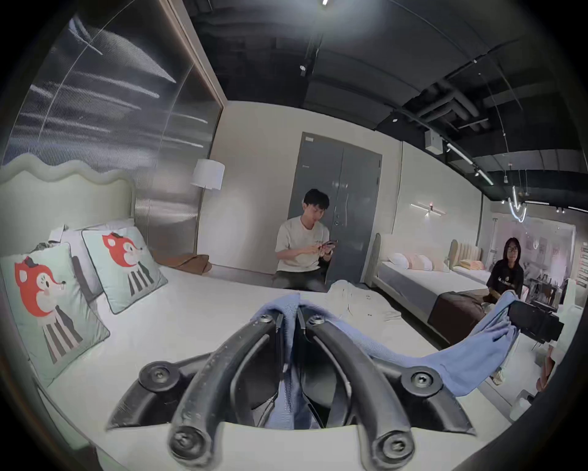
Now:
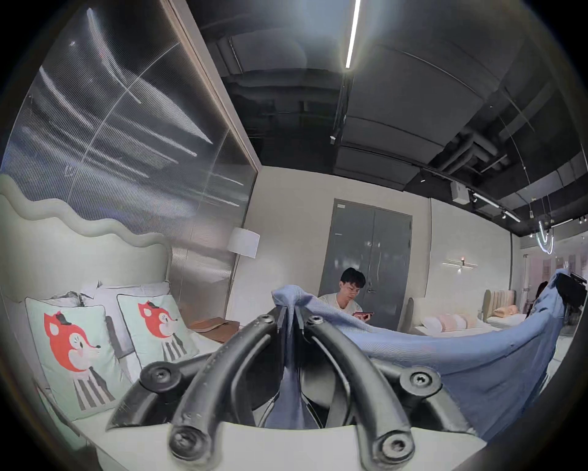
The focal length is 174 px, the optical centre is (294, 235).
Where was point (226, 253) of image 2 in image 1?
[191, 189]
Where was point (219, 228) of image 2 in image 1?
[183, 163]
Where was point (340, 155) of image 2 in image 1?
[310, 89]
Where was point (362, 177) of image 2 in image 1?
[333, 112]
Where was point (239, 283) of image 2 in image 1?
[207, 220]
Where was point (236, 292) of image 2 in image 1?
[205, 230]
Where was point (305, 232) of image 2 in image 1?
[272, 164]
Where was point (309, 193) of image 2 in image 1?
[276, 126]
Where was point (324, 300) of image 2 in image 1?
[290, 223]
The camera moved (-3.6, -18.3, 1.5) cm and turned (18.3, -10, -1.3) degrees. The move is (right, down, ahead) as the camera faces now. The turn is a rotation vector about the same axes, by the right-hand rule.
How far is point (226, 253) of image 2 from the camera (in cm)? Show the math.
In image 1: (191, 189)
Lens distortion: too large to triangulate
Estimated depth ≈ 229.4 cm
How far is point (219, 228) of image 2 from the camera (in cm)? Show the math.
In image 1: (183, 163)
Lens distortion: too large to triangulate
Estimated depth ≈ 204.4 cm
